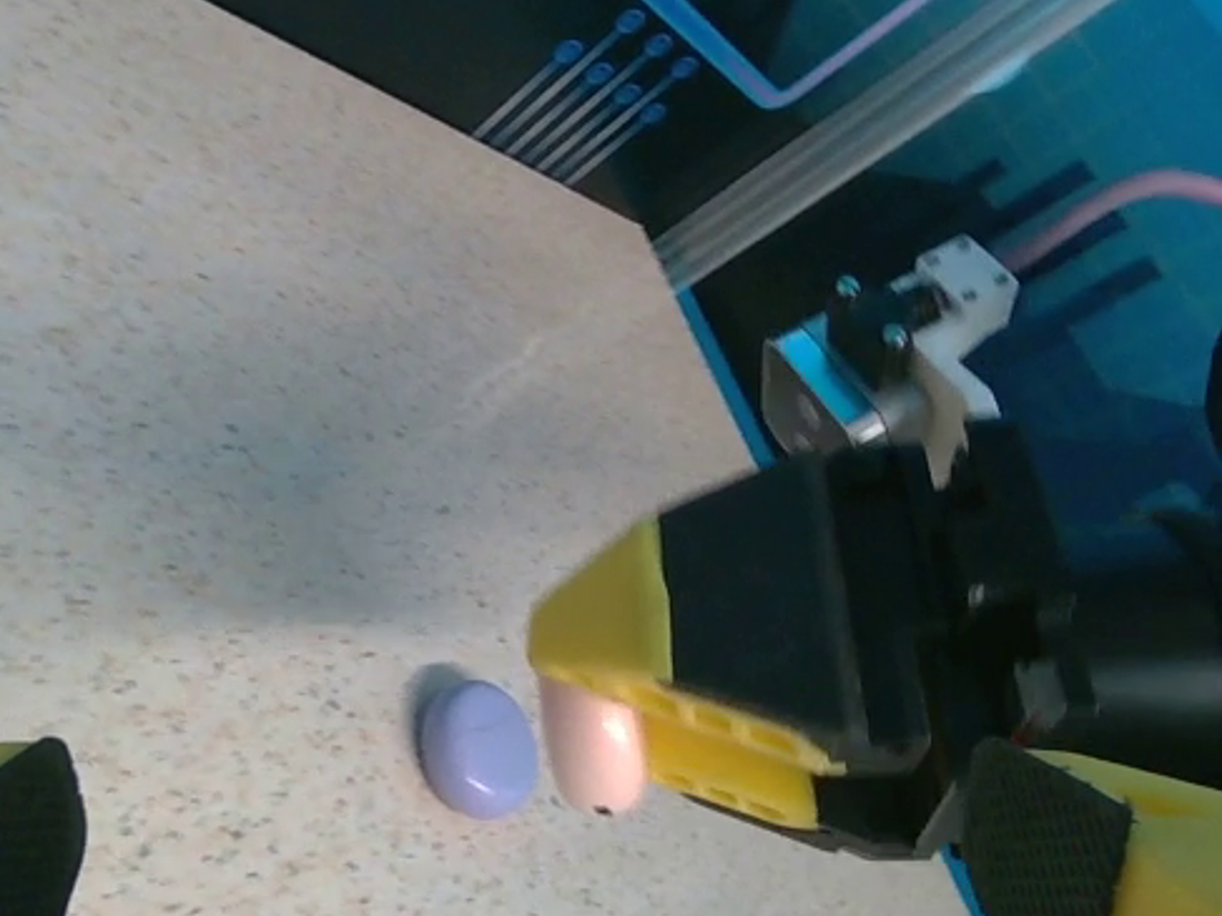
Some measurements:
How far away from the viewer does the purple case at pixel (x=475, y=744) sit?
1) 6.6 in
2) 13.5 in
=> 2
From this photo, how wide is the pale pink case at pixel (x=590, y=749)?
=> 0.8 in.
How far from the camera would you say the pale pink case at pixel (x=590, y=749) is?
1) 3.5 in
2) 5.3 in
3) 8.0 in
4) 12.2 in
=> 3
Now find how far the purple case at pixel (x=475, y=744) is from the pale pink case at pixel (x=590, y=749).
1) 8.1 in
2) 5.8 in
3) 4.1 in
=> 2
